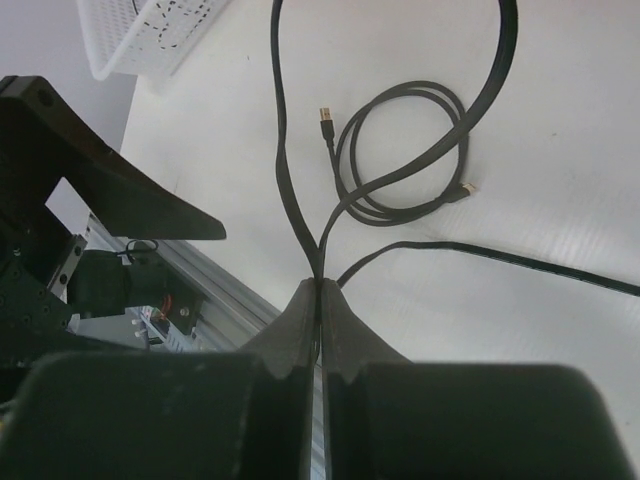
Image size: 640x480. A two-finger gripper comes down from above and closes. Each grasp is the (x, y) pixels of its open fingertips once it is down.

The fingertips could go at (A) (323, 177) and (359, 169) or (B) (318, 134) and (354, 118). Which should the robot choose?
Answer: B

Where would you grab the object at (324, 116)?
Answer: [[316, 137], [353, 142]]

